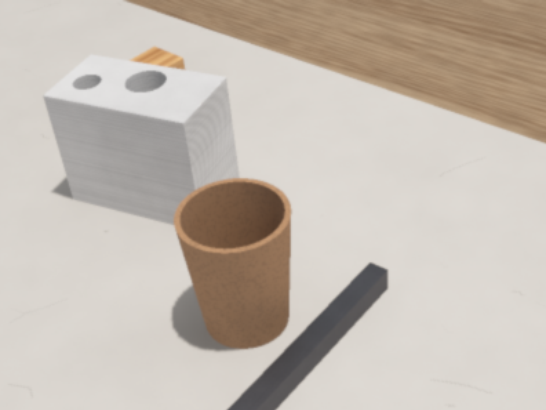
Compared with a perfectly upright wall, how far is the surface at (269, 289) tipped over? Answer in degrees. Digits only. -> 5
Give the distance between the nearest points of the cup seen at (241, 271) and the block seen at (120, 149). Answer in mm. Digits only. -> 44
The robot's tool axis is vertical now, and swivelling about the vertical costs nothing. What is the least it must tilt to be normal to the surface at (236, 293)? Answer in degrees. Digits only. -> 85
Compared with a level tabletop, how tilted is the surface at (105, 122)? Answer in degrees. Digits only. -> 90
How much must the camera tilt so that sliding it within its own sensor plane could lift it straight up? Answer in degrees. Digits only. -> 38
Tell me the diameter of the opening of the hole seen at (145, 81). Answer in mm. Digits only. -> 22
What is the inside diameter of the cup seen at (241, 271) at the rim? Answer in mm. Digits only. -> 45
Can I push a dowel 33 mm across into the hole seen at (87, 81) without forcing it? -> No
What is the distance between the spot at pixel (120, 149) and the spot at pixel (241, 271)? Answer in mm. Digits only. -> 126
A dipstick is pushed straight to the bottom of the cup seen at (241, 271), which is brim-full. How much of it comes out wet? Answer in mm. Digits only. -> 60
